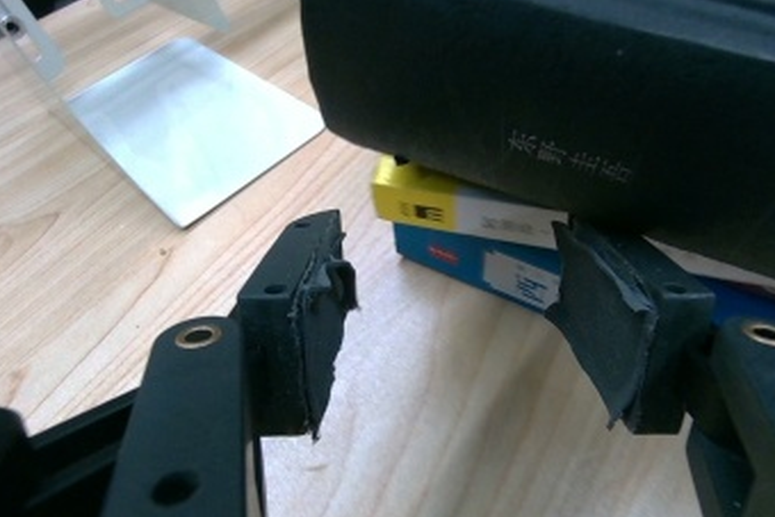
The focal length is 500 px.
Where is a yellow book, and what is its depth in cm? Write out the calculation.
Position in the image: (429, 199)
Edges: (372, 183), (552, 242)
Size in the image = √((552 - 372)² + (242 - 183)²) = 189 px
Real size ≈ 4.2 cm
Distance = focal length · real size / size in the image = 500 · 4.2 / 189 = 11.1 cm
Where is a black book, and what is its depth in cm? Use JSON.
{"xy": [623, 92], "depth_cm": 7.2}
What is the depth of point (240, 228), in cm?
19.9
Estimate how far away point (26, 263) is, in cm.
19.8
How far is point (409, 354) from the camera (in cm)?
16.1
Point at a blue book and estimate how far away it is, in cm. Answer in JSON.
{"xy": [475, 263], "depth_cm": 16.1}
